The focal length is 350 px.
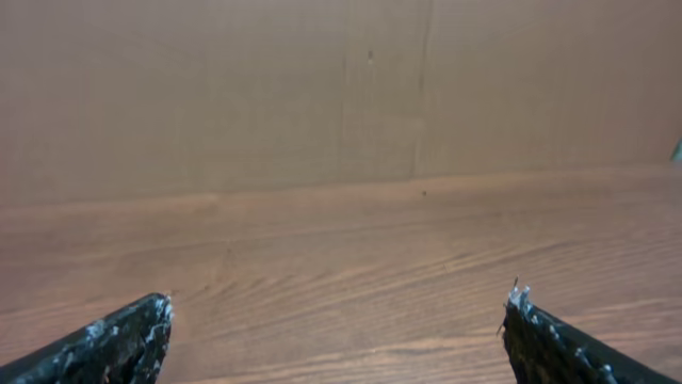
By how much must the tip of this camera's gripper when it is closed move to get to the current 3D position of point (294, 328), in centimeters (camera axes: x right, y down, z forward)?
(-4.6, 10.0, 24.7)

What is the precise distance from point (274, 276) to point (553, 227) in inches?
16.70

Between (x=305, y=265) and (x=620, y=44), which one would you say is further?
(x=620, y=44)

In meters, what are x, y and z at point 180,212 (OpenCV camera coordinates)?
(-0.254, 0.032, 0.543)

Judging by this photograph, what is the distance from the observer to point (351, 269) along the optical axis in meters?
0.43

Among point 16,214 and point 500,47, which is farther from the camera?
point 500,47

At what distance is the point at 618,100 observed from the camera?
28.74 inches

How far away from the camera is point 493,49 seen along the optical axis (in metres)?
0.62

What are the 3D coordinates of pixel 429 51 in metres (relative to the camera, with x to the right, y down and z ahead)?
(0.153, -0.245, 0.600)

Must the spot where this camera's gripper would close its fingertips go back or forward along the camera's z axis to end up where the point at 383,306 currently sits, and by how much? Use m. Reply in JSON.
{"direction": "forward", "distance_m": 0.275}

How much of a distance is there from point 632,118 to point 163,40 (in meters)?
0.94

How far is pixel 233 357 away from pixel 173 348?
0.195 ft

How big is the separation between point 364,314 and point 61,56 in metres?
0.54

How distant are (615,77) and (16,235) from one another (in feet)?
3.55

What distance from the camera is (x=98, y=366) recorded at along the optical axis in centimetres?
6.8

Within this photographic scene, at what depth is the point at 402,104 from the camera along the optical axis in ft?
2.06

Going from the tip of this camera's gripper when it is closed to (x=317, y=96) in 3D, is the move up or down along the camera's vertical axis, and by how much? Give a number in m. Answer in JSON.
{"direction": "up", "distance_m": 0.196}

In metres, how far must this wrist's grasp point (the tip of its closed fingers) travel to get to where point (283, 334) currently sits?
0.27

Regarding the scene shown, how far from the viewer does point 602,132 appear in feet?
2.47

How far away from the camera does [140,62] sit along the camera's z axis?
51.0cm

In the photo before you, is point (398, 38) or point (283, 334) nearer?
point (283, 334)

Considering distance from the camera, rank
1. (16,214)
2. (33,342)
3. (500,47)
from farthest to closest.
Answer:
(500,47) → (16,214) → (33,342)

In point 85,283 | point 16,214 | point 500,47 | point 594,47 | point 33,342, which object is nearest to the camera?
point 33,342

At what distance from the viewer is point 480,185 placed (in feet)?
2.18

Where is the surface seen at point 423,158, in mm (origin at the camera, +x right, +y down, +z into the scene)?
(159, -67, 679)

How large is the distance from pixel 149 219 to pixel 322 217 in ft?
0.86

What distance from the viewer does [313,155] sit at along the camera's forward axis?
626 millimetres
